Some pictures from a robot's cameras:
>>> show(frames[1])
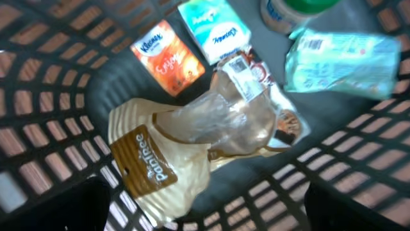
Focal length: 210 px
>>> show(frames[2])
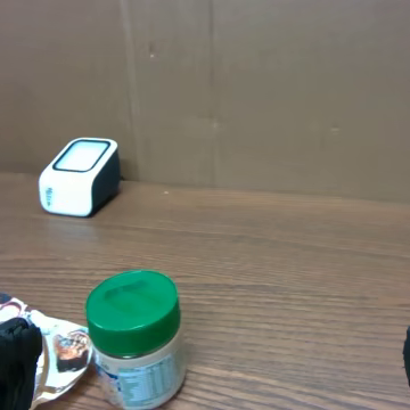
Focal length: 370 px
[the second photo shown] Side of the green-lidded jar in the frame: left.
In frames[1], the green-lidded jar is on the right.
